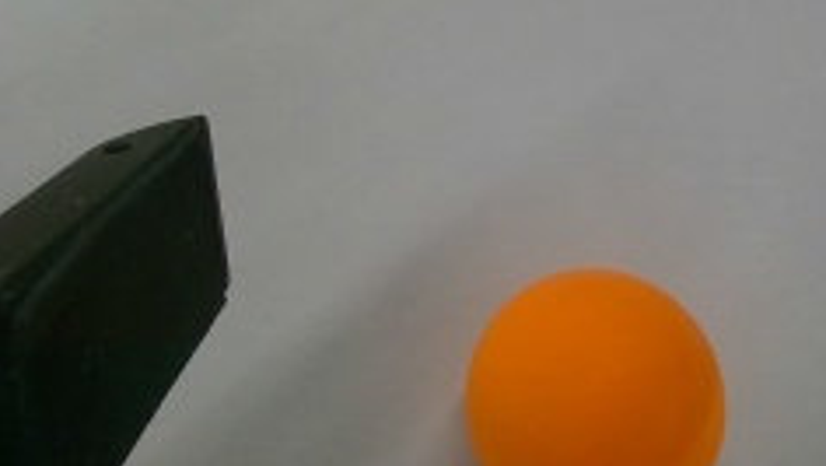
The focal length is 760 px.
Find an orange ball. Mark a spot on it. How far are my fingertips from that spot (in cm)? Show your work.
Where the fingertips would meet: pixel (582, 147), depth: about 11.2 cm
Orange ball: pixel (596, 425), depth: about 10.4 cm
Ahead = object depth - fingertip depth = 10.4 - 11.2 = -0.8 cm
Right of the fingertips: about 0.1 cm
Down from the fingertips: about 3.8 cm
Distance = sqrt(ahead^2 + right^2 + down^2) = sqrt((-0.8)^2 + 0.1^2 + 3.8^2) = 3.9 cm
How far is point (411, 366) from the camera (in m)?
0.138
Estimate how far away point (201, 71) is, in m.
0.161
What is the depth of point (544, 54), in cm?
17.9
